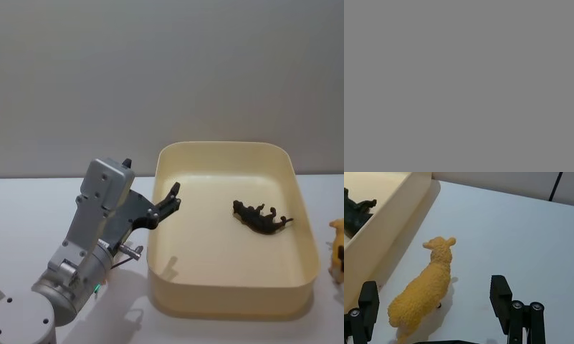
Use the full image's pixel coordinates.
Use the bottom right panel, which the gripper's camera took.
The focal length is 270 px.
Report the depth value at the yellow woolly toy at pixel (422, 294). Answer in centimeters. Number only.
21.4

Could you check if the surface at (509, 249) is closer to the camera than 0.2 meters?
No.

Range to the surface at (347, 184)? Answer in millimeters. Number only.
382

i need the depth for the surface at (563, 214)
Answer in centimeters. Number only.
37.9

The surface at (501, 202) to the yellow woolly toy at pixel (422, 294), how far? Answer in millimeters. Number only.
223

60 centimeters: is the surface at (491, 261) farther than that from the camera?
No.

